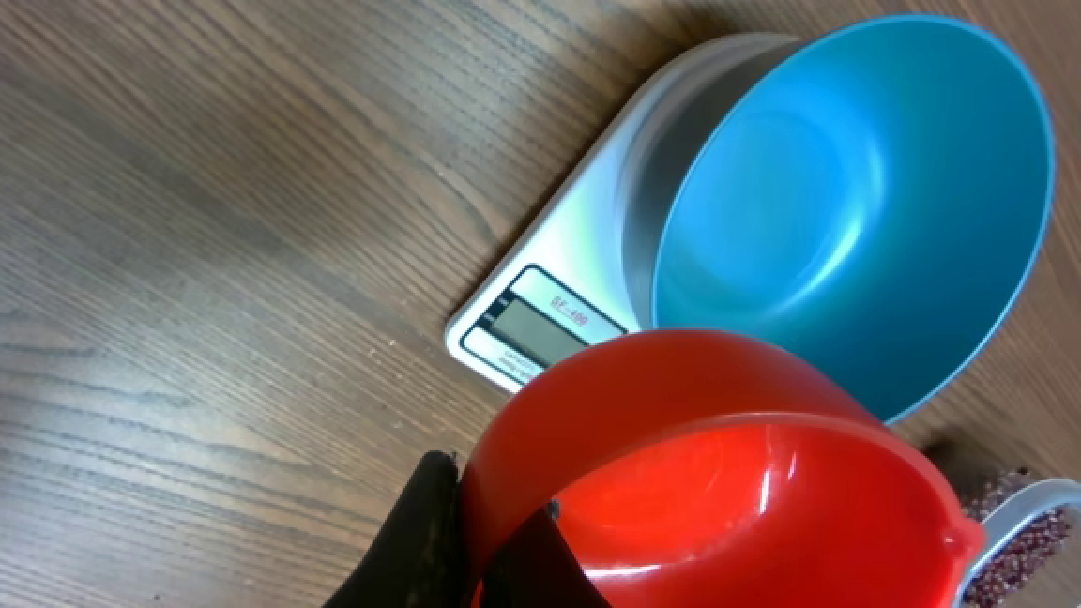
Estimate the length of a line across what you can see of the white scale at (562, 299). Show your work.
Actual size ≈ 20.6 cm
Edges: (499, 384), (785, 35)
Apparent size = √((785 − 499)² + (384 − 35)²) = 451 px
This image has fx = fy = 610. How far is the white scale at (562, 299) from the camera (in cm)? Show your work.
Distance from the camera = focal length × actual size ÷ apparent size = 610 × 20.6 ÷ 451 = 27.9 cm
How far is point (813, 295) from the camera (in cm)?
30.1
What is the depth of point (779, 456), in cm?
11.0
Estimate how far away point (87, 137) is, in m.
0.244
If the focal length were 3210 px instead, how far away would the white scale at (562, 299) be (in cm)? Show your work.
Distance from the camera = focal length × actual size ÷ apparent size = 3210 × 20.6 ÷ 451 = 146.6 cm
